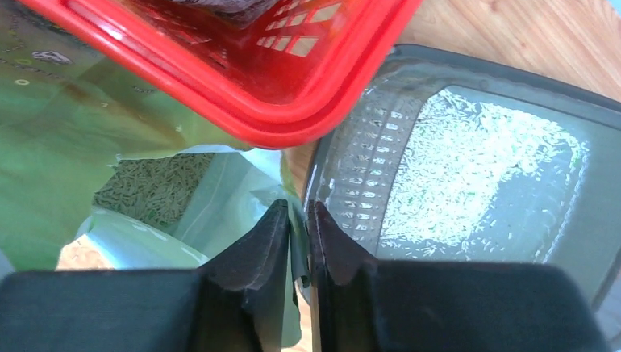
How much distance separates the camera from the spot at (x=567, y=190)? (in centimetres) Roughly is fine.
42 centimetres.
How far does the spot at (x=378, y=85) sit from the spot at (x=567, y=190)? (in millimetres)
311 millimetres.
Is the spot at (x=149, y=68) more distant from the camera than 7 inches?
Nope.
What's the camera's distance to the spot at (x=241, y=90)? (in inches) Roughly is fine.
4 inches.
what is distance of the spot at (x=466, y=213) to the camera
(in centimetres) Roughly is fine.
40 centimetres.
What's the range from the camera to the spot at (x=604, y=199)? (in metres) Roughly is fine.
0.40 metres.
